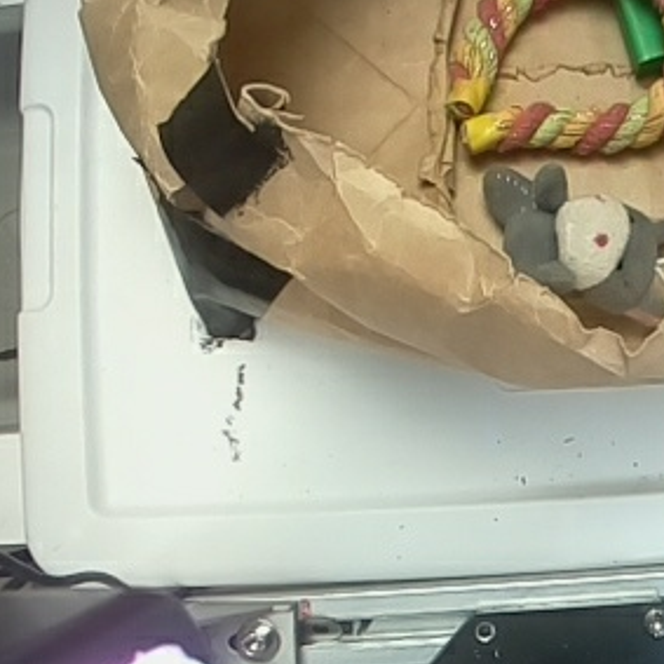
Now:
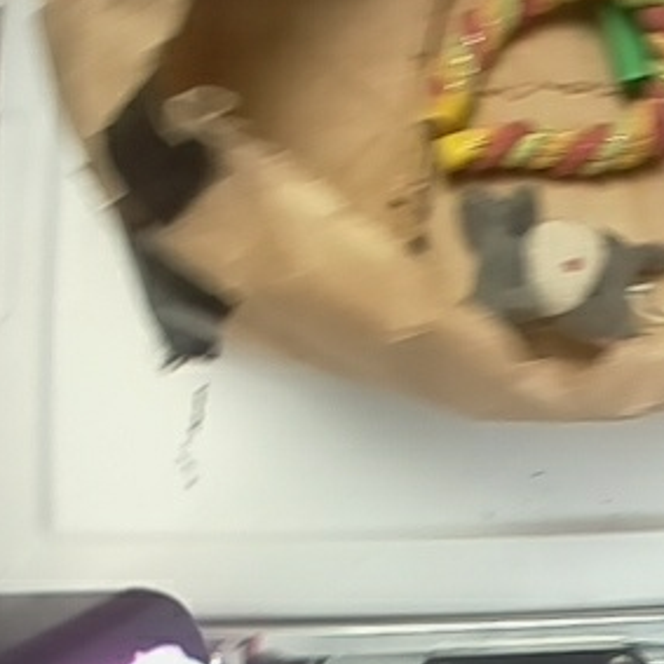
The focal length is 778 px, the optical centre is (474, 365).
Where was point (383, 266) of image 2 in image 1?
[448, 244]
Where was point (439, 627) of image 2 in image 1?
[481, 587]
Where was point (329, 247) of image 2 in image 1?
[392, 228]
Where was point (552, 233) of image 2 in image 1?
[584, 209]
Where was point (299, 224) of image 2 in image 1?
[362, 206]
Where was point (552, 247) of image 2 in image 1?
[584, 223]
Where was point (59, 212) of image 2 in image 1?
[92, 202]
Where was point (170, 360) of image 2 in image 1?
[208, 340]
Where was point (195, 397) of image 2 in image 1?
[237, 375]
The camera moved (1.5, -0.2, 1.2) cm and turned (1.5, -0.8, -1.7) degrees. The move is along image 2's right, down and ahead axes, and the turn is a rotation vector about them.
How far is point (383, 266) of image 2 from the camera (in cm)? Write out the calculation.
Match in image 1: (448, 244)
Lens distortion: small
With the camera's turn undone = (448, 244) rotated by (-1.5, 0.8, 1.7) degrees = (462, 264)
Parallax in x = 462 − 383 = 79 px
Pixels from centre = 462 − 474 = -12 px
Depth = (focal length × move right − pixels from centre × move ahead) / parallax = (778 × 1.5 − (-12) × 1.2) / 79 = (1167 − (-14.4)) / 79 = 1181.4 / 79 = 15.0 cm
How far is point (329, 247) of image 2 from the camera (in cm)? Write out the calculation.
Match in image 1: (392, 228)
Lens distortion: small
With the camera's turn undone = (392, 228) rotated by (-1.5, 0.8, 1.7) degrees = (407, 247)
Parallax in x = 407 − 329 = 78 px
Pixels from centre = 407 − 474 = -67 px
Depth = (focal length × move right − pixels from centre × move ahead) / parallax = (778 × 1.5 − (-67) × 1.2) / 78 = (1167 − (-80.4)) / 78 = 1247.4 / 78 = 16.0 cm
